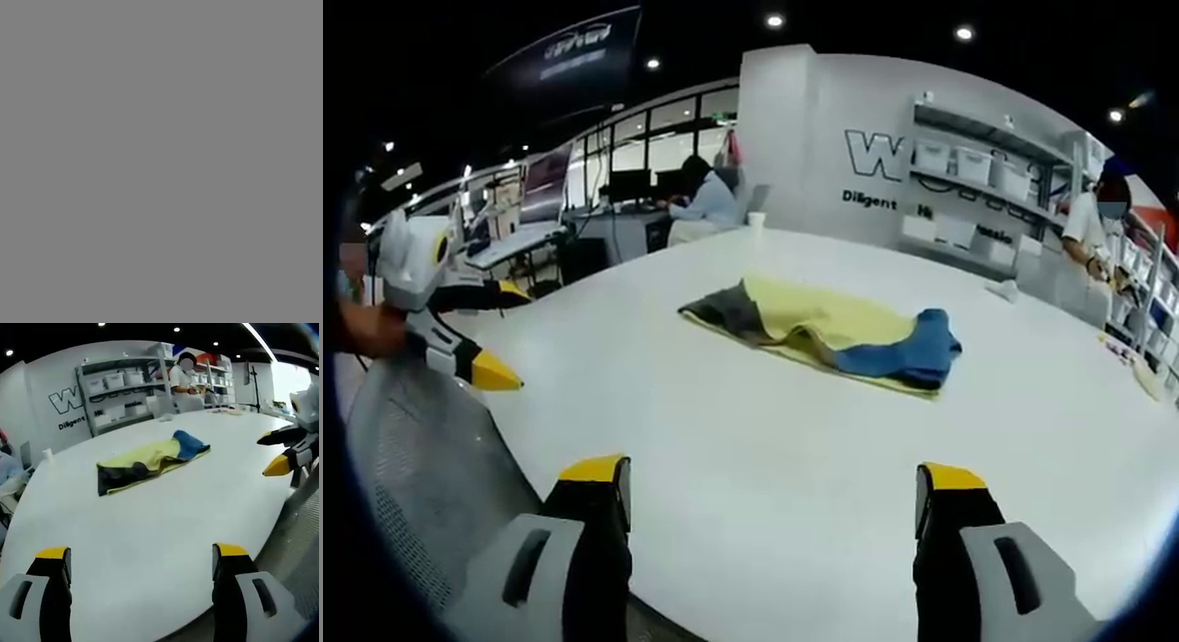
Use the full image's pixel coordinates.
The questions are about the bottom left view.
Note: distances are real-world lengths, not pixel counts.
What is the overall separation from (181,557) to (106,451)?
0.580 m

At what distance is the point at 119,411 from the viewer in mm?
2241

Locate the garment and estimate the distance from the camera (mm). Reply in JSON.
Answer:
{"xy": [152, 459], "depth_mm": 412}

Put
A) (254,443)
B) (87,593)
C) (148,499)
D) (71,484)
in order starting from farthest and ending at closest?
(254,443), (71,484), (148,499), (87,593)

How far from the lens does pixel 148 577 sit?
6.32 inches

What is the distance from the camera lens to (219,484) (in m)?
0.311

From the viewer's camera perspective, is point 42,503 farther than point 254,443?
No

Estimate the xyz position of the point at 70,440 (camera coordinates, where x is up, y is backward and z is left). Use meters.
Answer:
(0.800, -2.175, 1.639)

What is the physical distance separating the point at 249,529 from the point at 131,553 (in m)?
0.199

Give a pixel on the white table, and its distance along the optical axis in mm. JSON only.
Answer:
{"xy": [148, 522], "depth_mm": 247}

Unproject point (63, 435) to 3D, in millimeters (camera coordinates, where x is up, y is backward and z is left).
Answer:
(877, -2050, 1759)

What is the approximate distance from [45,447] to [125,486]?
254.9 cm

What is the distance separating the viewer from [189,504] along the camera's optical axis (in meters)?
0.270

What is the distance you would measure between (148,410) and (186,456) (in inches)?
89.07

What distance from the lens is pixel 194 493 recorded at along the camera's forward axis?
11.72 inches

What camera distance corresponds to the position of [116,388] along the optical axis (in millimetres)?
1784

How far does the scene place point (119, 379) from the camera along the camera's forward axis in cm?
174.7

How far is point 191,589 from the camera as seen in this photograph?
139mm

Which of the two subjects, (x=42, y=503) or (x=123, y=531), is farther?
(x=42, y=503)
